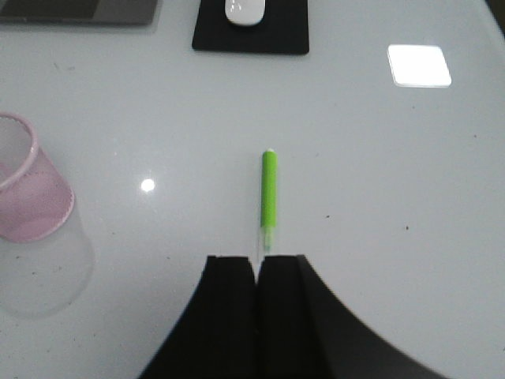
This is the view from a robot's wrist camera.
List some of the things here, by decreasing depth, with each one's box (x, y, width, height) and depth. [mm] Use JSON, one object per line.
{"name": "black mouse pad", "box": [193, 0, 116, 54], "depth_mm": 565}
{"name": "green pen", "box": [260, 149, 17, 104], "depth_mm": 432}
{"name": "pink cup", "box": [0, 112, 74, 130], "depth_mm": 350}

